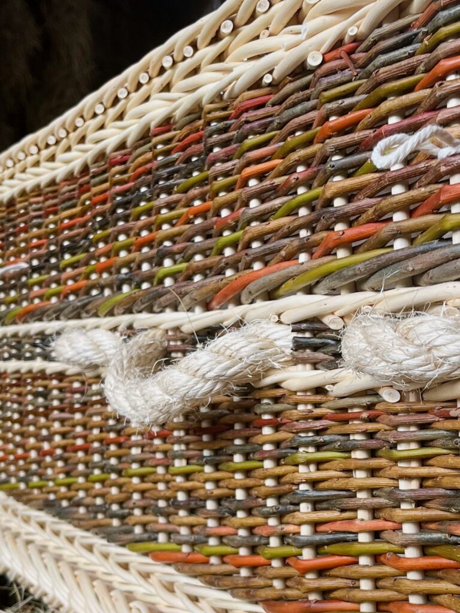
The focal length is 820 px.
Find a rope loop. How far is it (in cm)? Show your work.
Position in the image: (193, 373)
Opposite edges: (108, 398), (290, 341)
Size in the image = sqrt((290 - 108)**2 + (398 - 341)**2) = 191 px
Physical size ~ 11.0 cm
Distance = focal length * physical size / size in the image = 820 * 11.0 / 191 = 47.2 cm
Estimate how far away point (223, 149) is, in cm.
51.5
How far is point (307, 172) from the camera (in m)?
0.466
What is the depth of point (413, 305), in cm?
41.9
